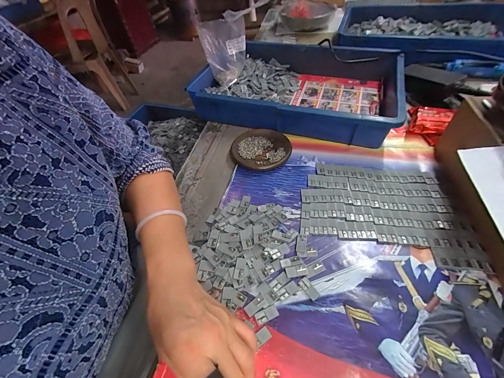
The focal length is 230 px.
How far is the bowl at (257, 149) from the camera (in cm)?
46.1
